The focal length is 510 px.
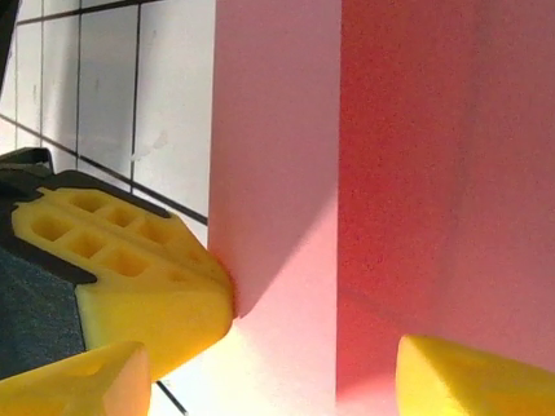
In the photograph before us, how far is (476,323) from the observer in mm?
128

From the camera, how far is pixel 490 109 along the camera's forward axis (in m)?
0.120

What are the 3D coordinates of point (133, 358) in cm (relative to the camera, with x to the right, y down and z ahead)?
(-2.4, 2.5, 8.6)

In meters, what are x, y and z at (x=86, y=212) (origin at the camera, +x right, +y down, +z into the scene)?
(-0.057, 0.001, 0.149)

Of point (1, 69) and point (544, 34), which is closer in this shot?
point (544, 34)

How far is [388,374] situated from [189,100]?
0.476 feet

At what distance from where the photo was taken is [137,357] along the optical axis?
8.8cm

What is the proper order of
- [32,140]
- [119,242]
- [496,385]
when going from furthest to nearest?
[32,140] → [119,242] → [496,385]

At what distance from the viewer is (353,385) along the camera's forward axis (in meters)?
0.163

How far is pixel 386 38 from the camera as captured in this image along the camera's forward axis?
0.142 meters

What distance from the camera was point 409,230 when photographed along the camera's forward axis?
0.142 m

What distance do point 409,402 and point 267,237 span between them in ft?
0.181

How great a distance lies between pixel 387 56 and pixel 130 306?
0.314 feet

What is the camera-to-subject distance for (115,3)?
28.9 cm

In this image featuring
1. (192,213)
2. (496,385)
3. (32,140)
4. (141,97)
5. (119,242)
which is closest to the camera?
(496,385)

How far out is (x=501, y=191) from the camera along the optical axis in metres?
0.121

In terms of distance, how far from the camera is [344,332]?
0.165m

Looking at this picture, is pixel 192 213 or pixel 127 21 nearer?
pixel 192 213

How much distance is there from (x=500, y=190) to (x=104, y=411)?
9.6cm

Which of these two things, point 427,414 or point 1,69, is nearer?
point 427,414

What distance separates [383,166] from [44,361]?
0.104 m

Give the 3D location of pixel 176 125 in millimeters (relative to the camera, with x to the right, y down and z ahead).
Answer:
(-48, -39, 242)

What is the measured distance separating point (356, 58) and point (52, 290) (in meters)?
0.105
